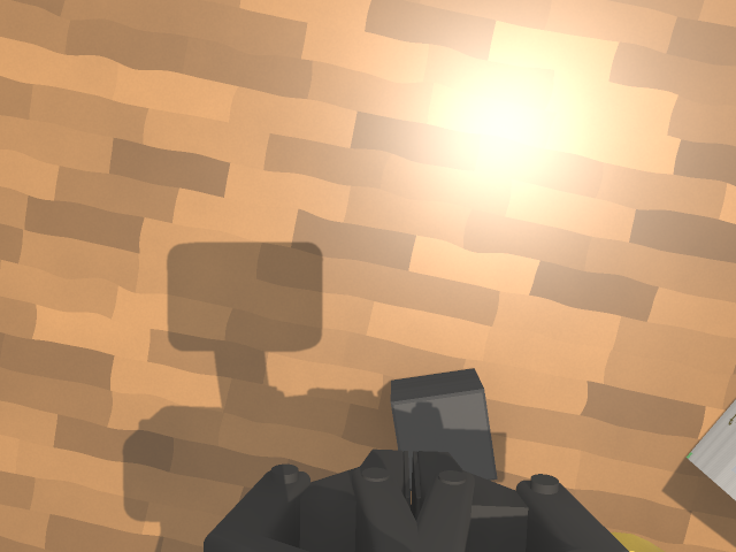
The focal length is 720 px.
1. which one closer to camera, the spot at pixel column 116, row 449 or the cube near column 445, row 419?
(A) the cube near column 445, row 419
(B) the spot at pixel column 116, row 449
A
2. I'd like to know the distance between the spot at pixel column 116, row 449 and the cube near column 445, row 419.
(A) 40.0 cm
(B) 17.6 cm
(C) 26.5 cm
(D) 11.7 cm
D
3. How far apart, point to point, are the spot at pixel column 202, row 304 and the spot at pixel column 127, row 15?
(A) 4.5 cm
(B) 9.7 cm
B
4. What depth does the camera see the spot at pixel column 538, row 467 at?
(A) 47.6 cm
(B) 93.1 cm
(C) 24.4 cm
(D) 12.5 cm
C
5. What's the z-distance of the spot at pixel column 662, row 43 from the camera?
(A) 22.8 cm
(B) 11.3 cm
(C) 93.2 cm
(D) 46.1 cm
A
6. Range to the spot at pixel column 127, row 15?
(A) 23.3 cm
(B) 14.8 cm
A
